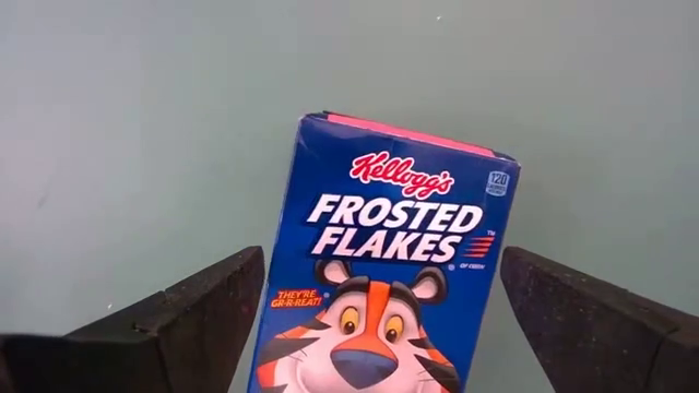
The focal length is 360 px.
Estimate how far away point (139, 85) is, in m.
0.14
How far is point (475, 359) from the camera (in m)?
0.16
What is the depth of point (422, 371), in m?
0.11
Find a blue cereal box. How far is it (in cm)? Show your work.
Pixel: (399, 198)
Opposite edges: (274, 249), (488, 293)
Apparent span = sqrt((488 - 274)^2 + (293 - 249)^2) = 218 px
Actual span: about 6.8 cm
Distance from the camera = focal length * actual span / apparent span = 360 * 6.8 / 218 = 11.2 cm
